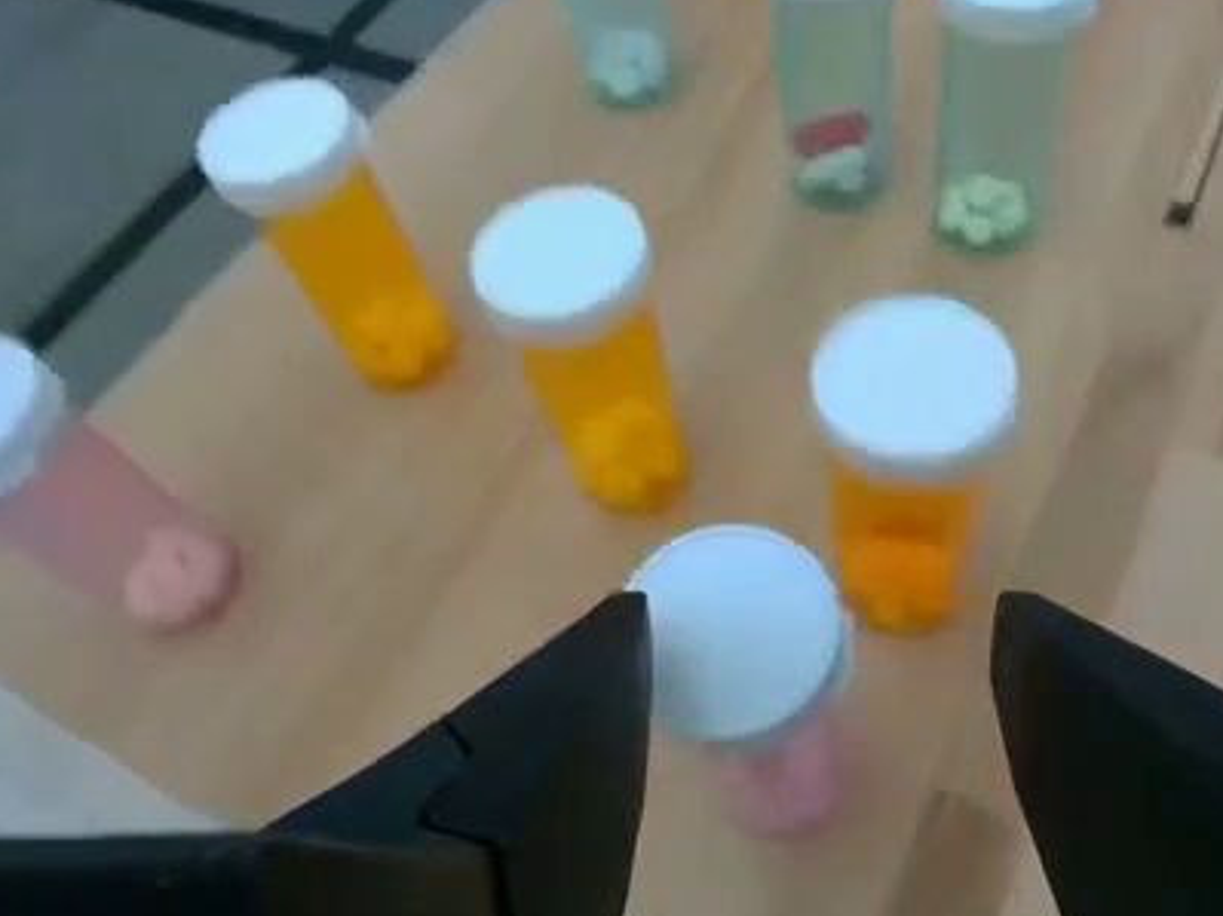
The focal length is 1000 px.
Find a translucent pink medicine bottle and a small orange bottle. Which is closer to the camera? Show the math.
Translucent pink medicine bottle: pixel (752, 623), depth: about 11.3 cm
Small orange bottle: pixel (280, 148), depth: about 16.5 cm
Compare the depths: 11.3 < 16.5
Closer: translucent pink medicine bottle
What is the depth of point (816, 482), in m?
0.190
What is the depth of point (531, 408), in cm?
20.6
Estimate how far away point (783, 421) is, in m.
0.198
